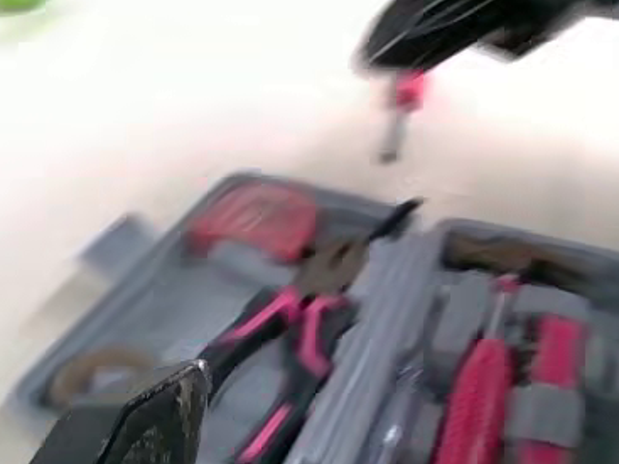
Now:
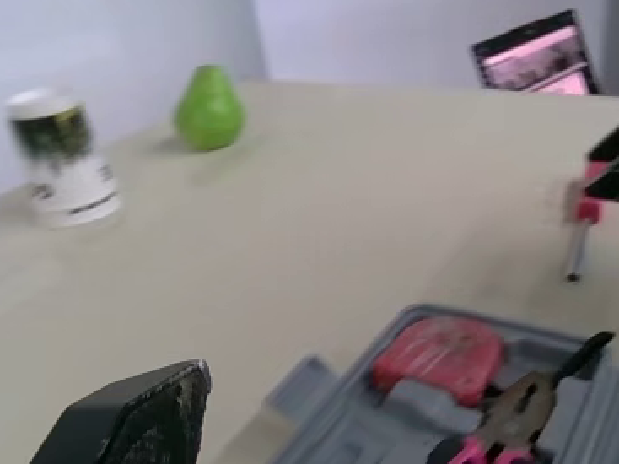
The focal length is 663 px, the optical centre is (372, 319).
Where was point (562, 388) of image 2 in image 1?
[372, 248]
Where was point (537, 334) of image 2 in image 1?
[352, 202]
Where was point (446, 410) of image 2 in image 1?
[263, 267]
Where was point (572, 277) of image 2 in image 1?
[385, 154]
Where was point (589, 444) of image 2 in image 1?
[392, 293]
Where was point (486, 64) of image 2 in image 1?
out of view
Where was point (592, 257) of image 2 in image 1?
[405, 138]
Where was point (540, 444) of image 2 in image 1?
[350, 294]
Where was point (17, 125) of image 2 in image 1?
out of view
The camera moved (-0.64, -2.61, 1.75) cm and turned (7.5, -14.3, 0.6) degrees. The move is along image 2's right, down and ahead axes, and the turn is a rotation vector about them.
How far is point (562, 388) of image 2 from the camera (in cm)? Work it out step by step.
Same point in image 1: (372, 248)
Lens distortion: small
With the camera's turn undone = (372, 248) rotated by (-7.5, 14.3, -0.6) degrees = (540, 334)
Disparity in y = 334 - 388 = -54 px
Pixels from centre = 334 - 319 = 15 px
Depth = (focal length × move down - pixels from centre × move ahead) / disparity = (663 × (-2.61) - 15 × 1.75) / (-54) = (-1730.43 - 26.25) / (-54) = -1756.68 / (-54) = 32.5 cm
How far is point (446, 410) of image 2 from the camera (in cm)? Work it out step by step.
Same point in image 1: (263, 267)
Lens distortion: small
With the camera's turn undone = (263, 267) rotated by (-7.5, 14.3, -0.6) degrees = (430, 355)
Disparity in y = 355 - 410 = -55 px
Pixels from centre = 355 - 319 = 36 px
Depth = (focal length × move down - pixels from centre × move ahead) / disparity = (663 × (-2.61) - 36 × 1.75) / (-55) = (-1730.43 - 63) / (-55) = -1793.43 / (-55) = 32.6 cm
